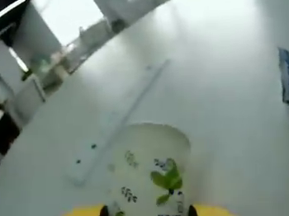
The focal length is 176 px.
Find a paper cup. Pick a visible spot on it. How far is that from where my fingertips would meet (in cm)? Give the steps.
Where the fingertips would meet: at (143, 200), depth ≈ 12.4 cm
Paper cup: at (148, 186), depth ≈ 9.7 cm
Ahead = object depth − fingertip depth = 9.7 − 12.4 = -2.7 cm
Right of the fingertips ≈ 0.3 cm
Down from the fingertips ≈ -1.9 cm
Distance = √(ahead² + right² + down²) = √((-2.7)² + 0.3² + (-1.9)²) = 3.3 cm
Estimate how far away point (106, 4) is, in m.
2.27
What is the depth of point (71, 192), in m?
0.21
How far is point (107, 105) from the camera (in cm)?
32.3
